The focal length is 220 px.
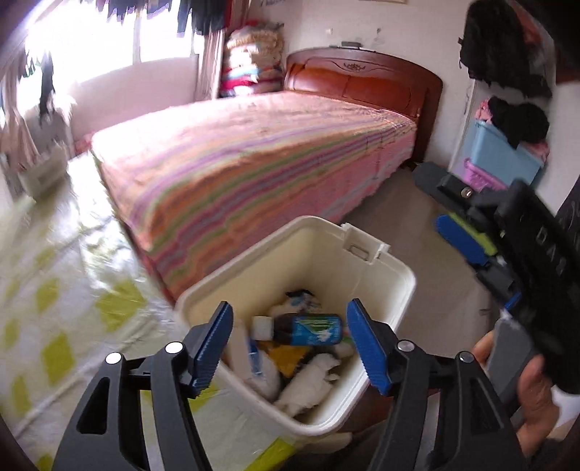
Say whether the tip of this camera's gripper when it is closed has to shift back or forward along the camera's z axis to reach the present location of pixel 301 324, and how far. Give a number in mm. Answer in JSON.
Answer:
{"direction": "forward", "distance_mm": 116}

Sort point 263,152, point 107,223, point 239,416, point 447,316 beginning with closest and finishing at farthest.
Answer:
point 239,416
point 107,223
point 263,152
point 447,316

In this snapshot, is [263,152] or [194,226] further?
[263,152]

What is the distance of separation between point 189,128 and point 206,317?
0.71 m

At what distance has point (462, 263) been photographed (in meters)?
0.94

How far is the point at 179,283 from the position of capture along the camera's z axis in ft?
1.10

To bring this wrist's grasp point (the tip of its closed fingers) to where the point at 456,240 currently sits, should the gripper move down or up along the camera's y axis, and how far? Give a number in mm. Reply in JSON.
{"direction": "up", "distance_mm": 39}

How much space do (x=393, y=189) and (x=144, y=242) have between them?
1.58 meters

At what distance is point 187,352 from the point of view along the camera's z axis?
0.234 ft

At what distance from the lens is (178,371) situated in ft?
0.21

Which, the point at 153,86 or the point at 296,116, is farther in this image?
the point at 153,86

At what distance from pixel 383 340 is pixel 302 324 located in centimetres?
17.7

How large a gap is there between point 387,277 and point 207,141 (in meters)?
0.52

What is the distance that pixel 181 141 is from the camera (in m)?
0.52

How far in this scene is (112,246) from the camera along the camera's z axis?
231 mm

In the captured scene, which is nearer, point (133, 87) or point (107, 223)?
point (107, 223)

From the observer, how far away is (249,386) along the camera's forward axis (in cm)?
17.8

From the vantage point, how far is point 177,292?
33.4 centimetres

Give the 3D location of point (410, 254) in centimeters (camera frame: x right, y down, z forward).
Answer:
(58.8, 4.4, 97.1)

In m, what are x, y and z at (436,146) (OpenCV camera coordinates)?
(1.305, -0.883, 1.515)

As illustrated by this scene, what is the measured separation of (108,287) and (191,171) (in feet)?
0.88

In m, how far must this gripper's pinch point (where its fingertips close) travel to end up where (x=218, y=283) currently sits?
0.10

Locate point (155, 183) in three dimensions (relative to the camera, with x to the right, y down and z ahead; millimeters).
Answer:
(-253, -117, 352)

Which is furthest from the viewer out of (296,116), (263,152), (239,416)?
(296,116)

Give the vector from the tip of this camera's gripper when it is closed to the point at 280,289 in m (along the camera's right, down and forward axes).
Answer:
(-0.013, 0.026, 0.177)

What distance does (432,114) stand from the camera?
1351mm

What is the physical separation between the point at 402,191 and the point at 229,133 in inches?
52.30
